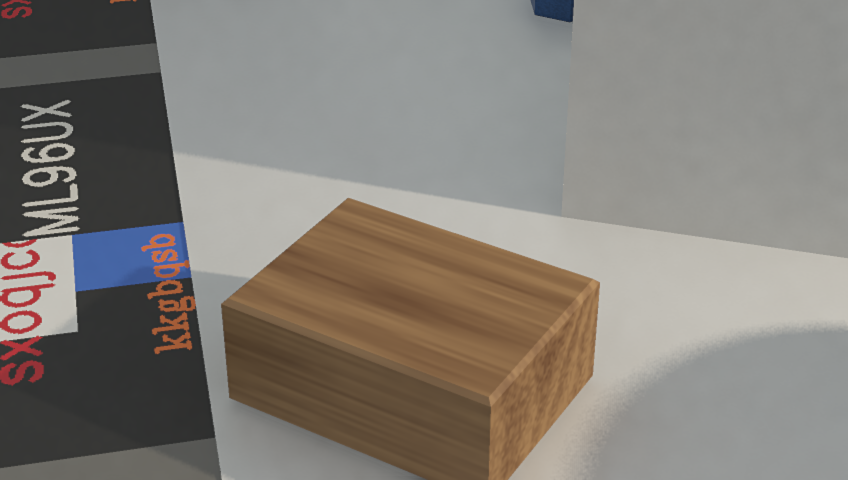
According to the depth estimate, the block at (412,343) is 29.1cm from the camera.
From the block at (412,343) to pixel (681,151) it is 9.6cm.
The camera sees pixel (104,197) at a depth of 38.1cm.
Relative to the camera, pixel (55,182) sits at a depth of 38.7cm.
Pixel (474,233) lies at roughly 36.7cm from the camera.
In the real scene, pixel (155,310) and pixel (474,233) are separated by 7.6cm, point to point.
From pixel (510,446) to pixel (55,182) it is 15.2cm.
